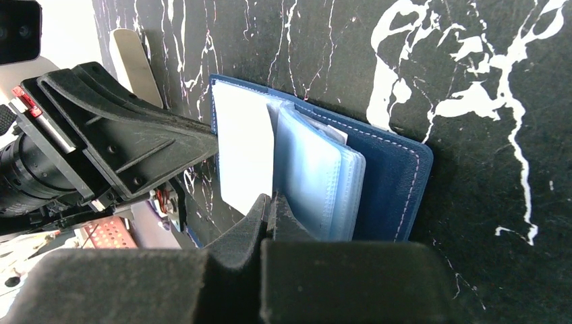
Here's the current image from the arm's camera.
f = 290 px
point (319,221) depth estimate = 5 in
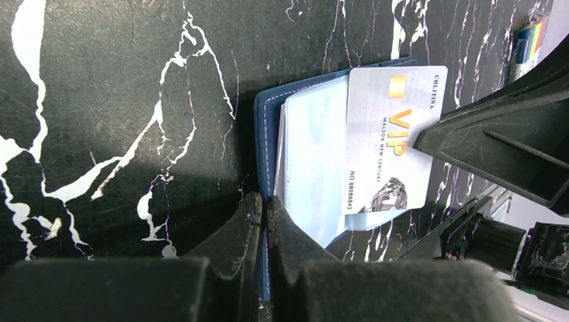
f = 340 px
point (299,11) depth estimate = 6 in
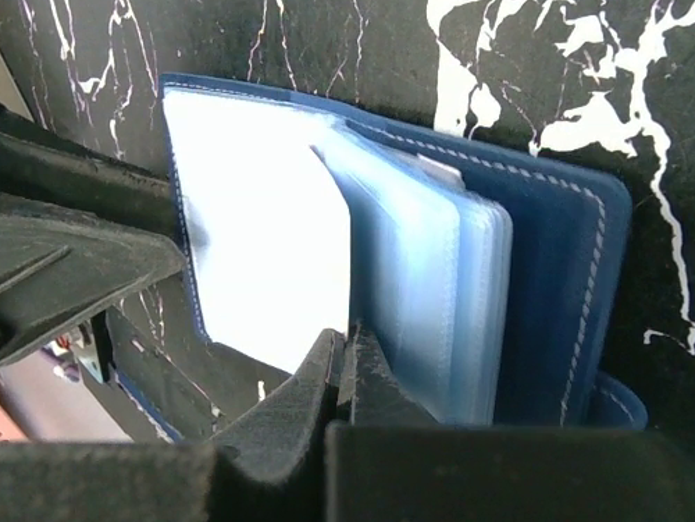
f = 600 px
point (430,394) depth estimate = 5 in
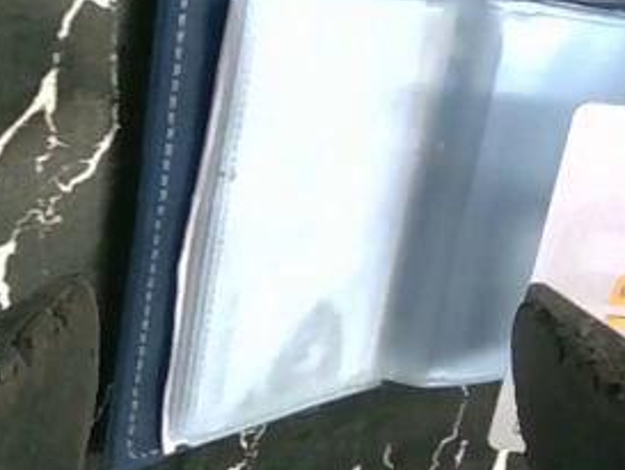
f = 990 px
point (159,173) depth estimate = 7 in
